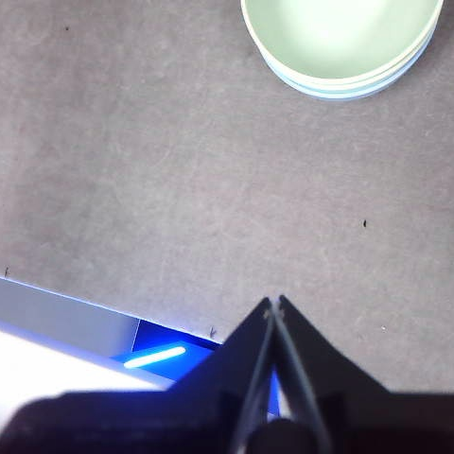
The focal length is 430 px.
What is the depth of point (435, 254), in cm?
34.2
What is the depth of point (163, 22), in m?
0.401
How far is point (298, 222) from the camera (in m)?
0.366
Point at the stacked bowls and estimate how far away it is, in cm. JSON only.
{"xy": [340, 43], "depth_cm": 35.9}
